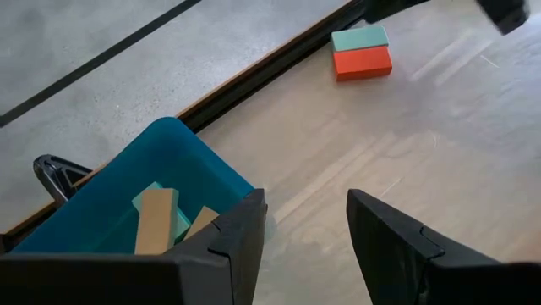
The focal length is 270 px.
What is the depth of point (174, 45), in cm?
143.5
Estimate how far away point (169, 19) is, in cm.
150.8
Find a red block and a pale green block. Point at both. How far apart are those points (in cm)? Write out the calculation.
Red block: pixel (365, 63), depth ≈ 29.9 cm
Pale green block: pixel (365, 37), depth ≈ 31.1 cm
Offset in the image plane ≈ 3.3 cm
Depth offset = 31.1 - 29.9 = 1.2 cm
Total distance = √(offset in the image plane² + depth offset²) = √(3.3² + 1.2²) = 3.5 cm
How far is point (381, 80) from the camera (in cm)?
30.7
